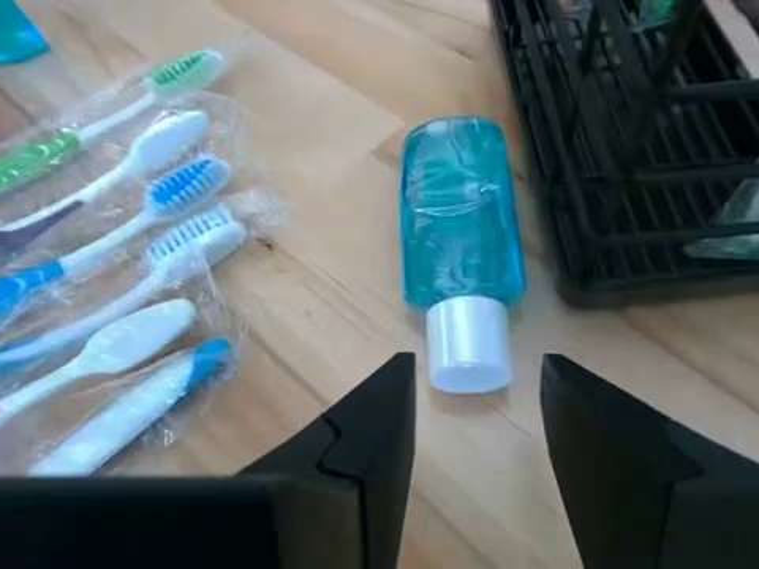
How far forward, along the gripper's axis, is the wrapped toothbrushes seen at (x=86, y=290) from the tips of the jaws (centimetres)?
Approx. 6.7 cm
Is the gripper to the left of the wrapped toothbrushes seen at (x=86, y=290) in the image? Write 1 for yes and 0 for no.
0
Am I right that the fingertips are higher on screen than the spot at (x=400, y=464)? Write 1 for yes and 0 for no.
1
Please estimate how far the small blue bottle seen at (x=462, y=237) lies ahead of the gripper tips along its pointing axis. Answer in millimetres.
Approx. 52 mm
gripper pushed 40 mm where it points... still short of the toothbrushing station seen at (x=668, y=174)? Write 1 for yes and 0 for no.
0
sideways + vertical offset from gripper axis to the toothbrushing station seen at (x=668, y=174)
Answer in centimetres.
Right by 4.0 cm / up by 4.0 cm
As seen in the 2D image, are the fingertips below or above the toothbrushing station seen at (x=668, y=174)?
Below
